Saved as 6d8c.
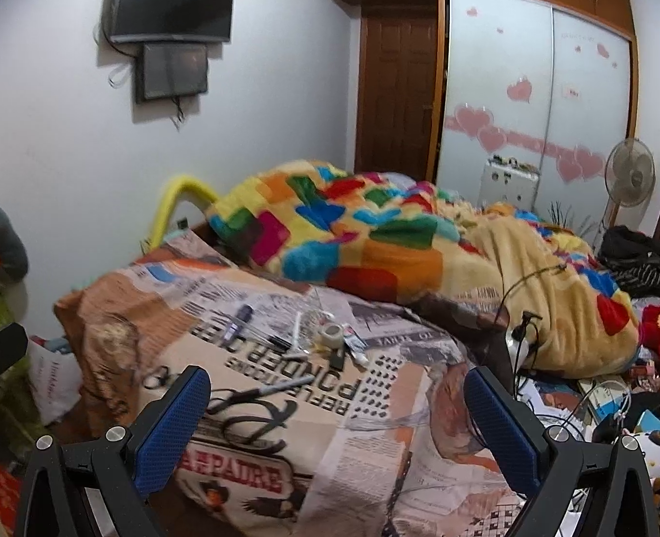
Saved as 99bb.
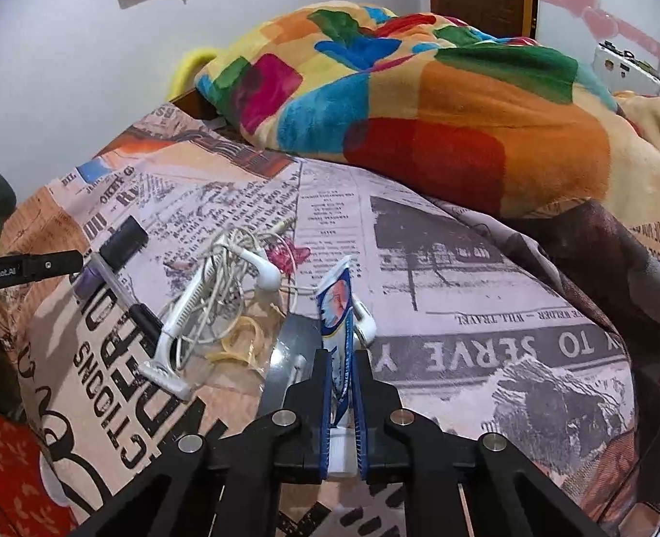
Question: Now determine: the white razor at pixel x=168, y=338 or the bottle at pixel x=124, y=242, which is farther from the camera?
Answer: The bottle.

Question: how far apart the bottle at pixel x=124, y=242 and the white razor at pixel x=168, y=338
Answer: 11.7 cm.

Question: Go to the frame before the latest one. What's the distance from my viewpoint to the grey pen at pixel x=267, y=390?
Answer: 40.4 cm.

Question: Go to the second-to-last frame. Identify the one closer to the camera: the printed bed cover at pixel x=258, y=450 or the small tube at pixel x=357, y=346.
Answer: The printed bed cover.

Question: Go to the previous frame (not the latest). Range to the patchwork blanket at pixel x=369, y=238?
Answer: 68.7 cm.

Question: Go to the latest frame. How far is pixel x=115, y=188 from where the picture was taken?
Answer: 32.2 cm.

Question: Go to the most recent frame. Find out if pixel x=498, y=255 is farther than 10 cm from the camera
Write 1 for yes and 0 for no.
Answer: 1

